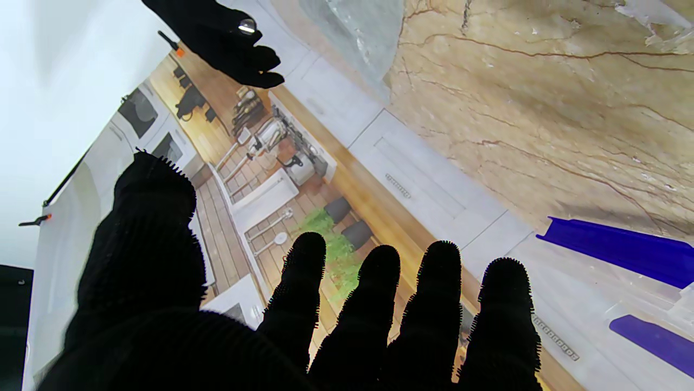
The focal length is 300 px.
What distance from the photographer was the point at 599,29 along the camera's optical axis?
16.1 cm

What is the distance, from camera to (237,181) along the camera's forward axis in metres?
0.823

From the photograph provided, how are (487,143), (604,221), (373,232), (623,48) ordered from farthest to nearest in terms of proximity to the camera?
(373,232) > (487,143) > (604,221) > (623,48)

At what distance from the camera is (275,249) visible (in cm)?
64.7

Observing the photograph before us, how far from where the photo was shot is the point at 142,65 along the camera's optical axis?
46.92 inches

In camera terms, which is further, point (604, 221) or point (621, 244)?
point (604, 221)

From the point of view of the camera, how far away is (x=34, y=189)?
153.2 cm

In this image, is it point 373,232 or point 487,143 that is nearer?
point 487,143

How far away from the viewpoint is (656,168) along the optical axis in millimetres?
194

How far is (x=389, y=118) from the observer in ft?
2.233

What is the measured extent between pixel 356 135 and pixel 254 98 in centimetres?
36.8

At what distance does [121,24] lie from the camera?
3.893 feet

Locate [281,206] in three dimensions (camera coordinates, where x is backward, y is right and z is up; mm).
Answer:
(-710, -139, -1)

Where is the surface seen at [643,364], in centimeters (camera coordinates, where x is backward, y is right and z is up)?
(-35.8, 37.8, -19.6)

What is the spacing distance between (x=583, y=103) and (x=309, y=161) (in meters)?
0.595

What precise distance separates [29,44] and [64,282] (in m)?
1.046

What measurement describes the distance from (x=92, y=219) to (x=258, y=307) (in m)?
0.800

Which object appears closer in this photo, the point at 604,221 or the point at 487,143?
the point at 604,221

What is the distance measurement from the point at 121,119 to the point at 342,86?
0.876 metres

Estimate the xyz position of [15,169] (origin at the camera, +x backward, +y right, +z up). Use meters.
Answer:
(-1.451, -1.617, 0.183)

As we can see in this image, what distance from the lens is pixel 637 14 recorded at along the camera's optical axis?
0.141 meters

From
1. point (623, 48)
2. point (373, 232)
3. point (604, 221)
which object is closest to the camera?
point (623, 48)

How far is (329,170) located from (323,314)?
330 millimetres
